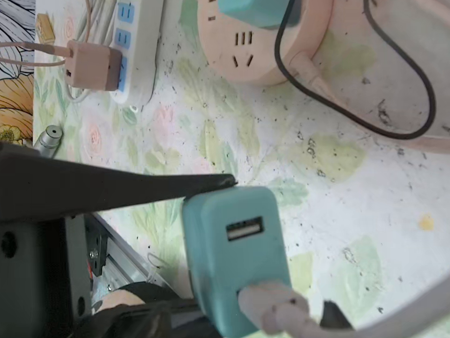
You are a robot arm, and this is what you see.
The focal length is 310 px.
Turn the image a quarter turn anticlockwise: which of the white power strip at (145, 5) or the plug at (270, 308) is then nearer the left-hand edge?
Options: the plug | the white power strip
the white power strip
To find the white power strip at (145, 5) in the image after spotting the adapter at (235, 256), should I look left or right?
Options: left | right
left
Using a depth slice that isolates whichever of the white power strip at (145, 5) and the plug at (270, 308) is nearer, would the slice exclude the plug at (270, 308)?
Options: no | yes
no
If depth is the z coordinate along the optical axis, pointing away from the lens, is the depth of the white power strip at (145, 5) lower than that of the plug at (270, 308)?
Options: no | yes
no
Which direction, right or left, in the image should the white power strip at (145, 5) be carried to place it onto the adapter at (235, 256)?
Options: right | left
right
